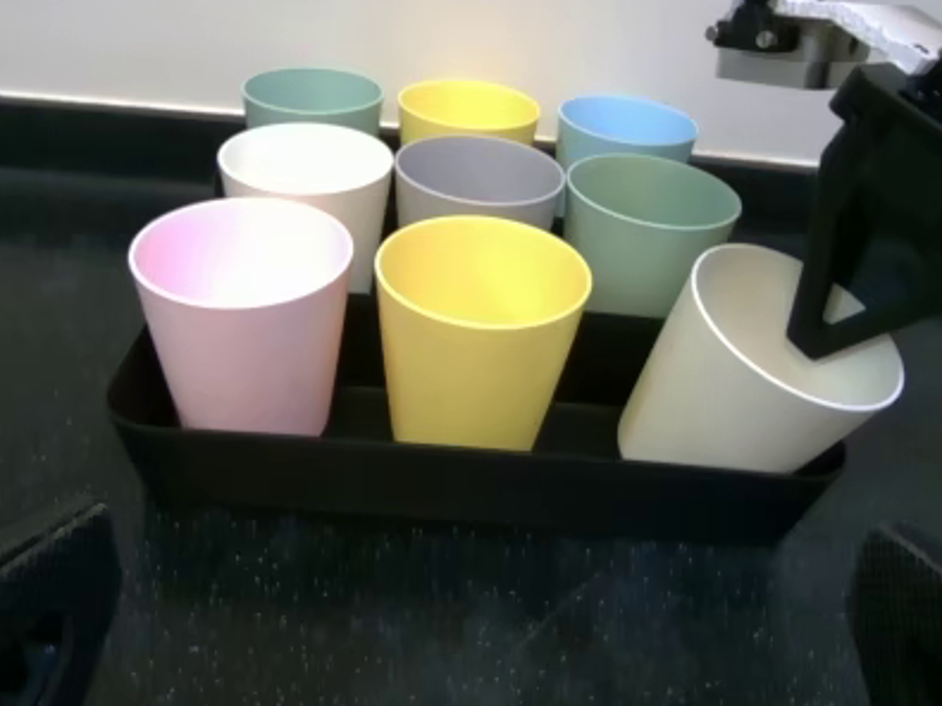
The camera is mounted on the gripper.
For it to be horizontally centred in the picture, the green cup at (633, 232) would have to travel to the left.
Left/right direction to push the pink cup at (239, 261) to the green cup at (633, 232): right.
Moving the black tray at (564, 487) over to the pink cup at (239, 261) requires a horizontal shift in the frame to the left.
For the green cup at (633, 232) versus the black tray at (564, 487) in the camera frame, the vertical direction is up.
The vertical direction in the picture that takes the black tray at (564, 487) to the pink cup at (239, 261) is up.
